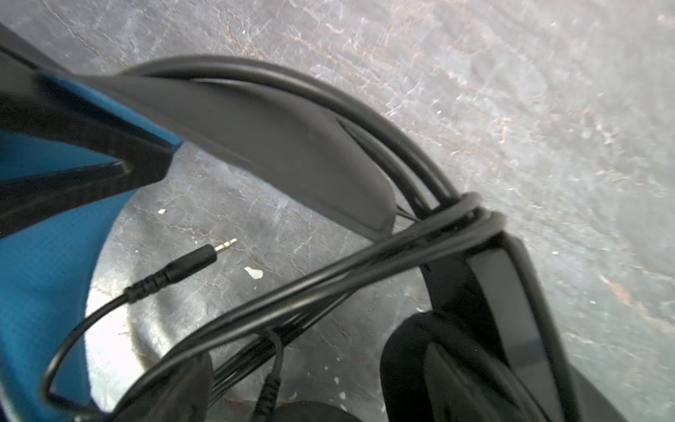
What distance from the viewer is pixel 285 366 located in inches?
6.23

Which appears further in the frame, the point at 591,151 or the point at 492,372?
the point at 591,151

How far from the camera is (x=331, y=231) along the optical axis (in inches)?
6.95

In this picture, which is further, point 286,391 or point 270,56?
point 270,56

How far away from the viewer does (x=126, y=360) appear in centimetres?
13.7

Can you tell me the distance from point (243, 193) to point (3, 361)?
11.3 centimetres

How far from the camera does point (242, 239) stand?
16.1 centimetres

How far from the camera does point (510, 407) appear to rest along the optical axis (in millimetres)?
67

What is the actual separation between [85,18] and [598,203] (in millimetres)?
401

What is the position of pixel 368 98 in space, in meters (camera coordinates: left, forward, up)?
(-0.022, 0.196, 0.078)

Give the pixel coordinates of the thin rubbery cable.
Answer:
(357, 283)

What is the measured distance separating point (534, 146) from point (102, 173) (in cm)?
28.6

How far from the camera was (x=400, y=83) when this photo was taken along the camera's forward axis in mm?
205

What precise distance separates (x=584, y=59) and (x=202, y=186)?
34.8cm

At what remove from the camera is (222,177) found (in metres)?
0.16

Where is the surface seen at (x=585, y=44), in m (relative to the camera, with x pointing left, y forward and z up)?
(-0.231, 0.263, 0.146)

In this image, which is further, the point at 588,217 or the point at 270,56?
the point at 588,217

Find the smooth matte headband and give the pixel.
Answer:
(268, 142)

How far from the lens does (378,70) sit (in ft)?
0.66

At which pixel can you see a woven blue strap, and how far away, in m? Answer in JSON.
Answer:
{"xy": [29, 299], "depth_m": 0.083}
